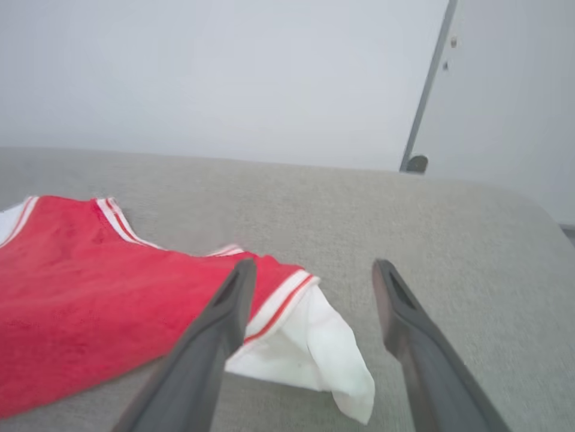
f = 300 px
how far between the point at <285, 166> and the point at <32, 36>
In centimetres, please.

48.2 centimetres.

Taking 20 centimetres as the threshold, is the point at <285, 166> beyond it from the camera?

Yes.

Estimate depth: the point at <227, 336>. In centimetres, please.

8.1 centimetres.

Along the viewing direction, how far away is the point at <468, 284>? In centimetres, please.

27.0 centimetres.

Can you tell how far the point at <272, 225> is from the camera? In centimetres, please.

32.0 centimetres.

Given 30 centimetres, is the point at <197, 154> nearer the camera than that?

No.

